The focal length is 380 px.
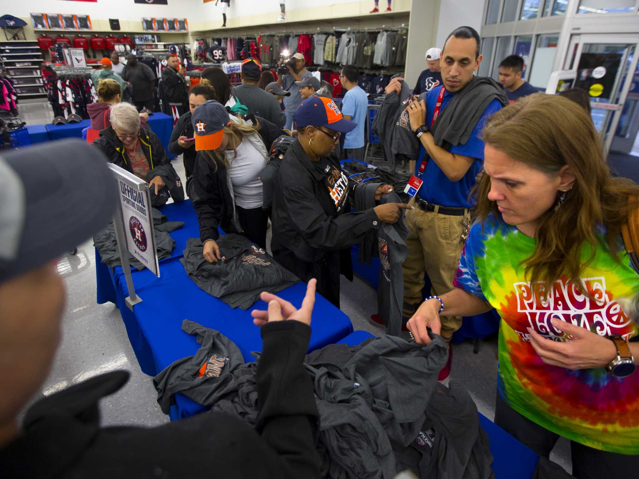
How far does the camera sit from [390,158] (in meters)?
3.69

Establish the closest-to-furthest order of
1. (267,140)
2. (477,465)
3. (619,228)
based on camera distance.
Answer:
(619,228) < (477,465) < (267,140)

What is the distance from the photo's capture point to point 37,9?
14729mm

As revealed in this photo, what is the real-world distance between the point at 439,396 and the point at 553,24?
673 centimetres

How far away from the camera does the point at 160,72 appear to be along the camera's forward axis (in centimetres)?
1199

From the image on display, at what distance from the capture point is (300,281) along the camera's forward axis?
2174 millimetres

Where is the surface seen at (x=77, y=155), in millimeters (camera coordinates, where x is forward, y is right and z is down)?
(416, -267, -93)

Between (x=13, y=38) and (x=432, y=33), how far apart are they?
15.9 meters

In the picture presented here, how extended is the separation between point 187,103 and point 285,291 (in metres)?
7.99

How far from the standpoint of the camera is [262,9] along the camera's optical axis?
1297 cm

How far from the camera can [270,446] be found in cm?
66

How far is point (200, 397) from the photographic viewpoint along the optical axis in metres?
1.35

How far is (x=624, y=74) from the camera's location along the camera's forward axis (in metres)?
5.12

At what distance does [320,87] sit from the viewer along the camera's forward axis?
5.63 metres

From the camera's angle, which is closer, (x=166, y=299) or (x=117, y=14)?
(x=166, y=299)

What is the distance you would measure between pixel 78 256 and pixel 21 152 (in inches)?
165

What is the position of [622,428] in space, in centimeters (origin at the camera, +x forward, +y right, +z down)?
(110, 89, 55)

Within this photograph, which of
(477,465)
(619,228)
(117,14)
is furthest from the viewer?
(117,14)

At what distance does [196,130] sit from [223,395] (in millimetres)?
1497

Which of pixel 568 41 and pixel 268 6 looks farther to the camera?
pixel 268 6

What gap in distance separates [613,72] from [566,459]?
5581 mm

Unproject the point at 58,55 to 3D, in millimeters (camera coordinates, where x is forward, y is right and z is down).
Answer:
(13908, -9636, -6782)

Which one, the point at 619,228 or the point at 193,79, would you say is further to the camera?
the point at 193,79
